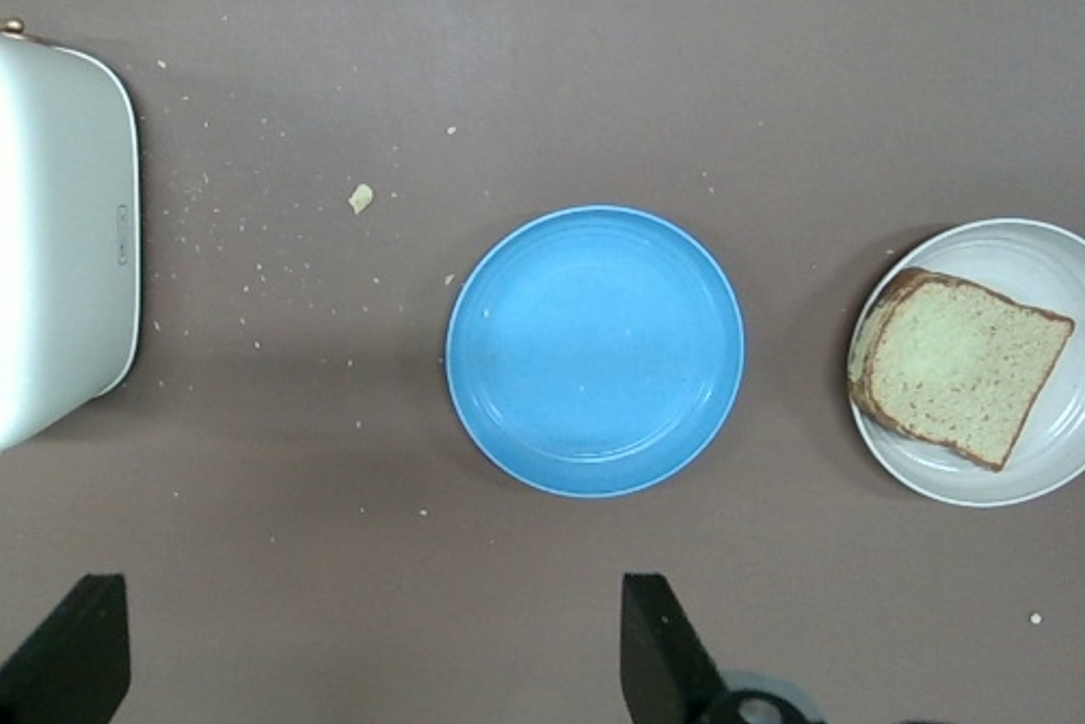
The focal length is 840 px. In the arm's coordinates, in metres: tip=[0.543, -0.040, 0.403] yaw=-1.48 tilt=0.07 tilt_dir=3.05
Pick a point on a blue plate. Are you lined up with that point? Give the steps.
Blue plate: pixel (593, 336)
Spot straight below the gripper: (423, 269)
Gap right in the image ≈ 0.115 m
Gap up in the image ≈ -0.047 m
Image right, in the arm's axes = (cos(yaw), sin(yaw)) = (cos(-1.48), sin(-1.48)) = (0.091, -0.996)
Image up, in the arm's axes = (-sin(yaw), cos(yaw)) = (0.996, 0.091)
Move = gap right × image right + gap up × image up = 0.115 × (0.091, -0.996) + (-0.047) × (0.996, 0.091) = (-0.036, -0.119) m
Target = tip + move = (0.543, -0.040) + (-0.036, -0.119) = (0.507, -0.159) m
Distance to move = √((-0.036)² + (-0.119)²) = 0.124 m
Lined up (within 0.02 m)? 0.124 ≥ 0.02, so no
